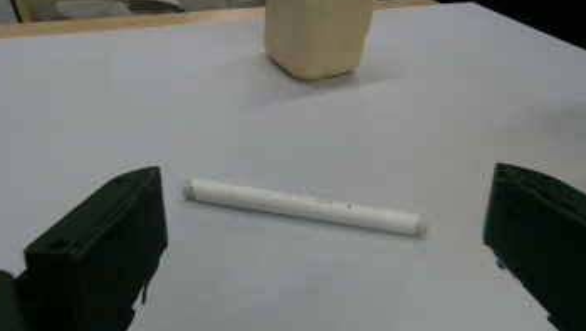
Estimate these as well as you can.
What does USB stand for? Universal Serial Bus
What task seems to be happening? A gripper seems to be getting ready to pick up a white pen.
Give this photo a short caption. White pen between open gripper jaws
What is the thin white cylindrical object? A pen or marker
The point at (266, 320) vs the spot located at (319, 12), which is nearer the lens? the point at (266, 320)
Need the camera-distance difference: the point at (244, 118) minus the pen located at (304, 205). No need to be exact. 3 inches
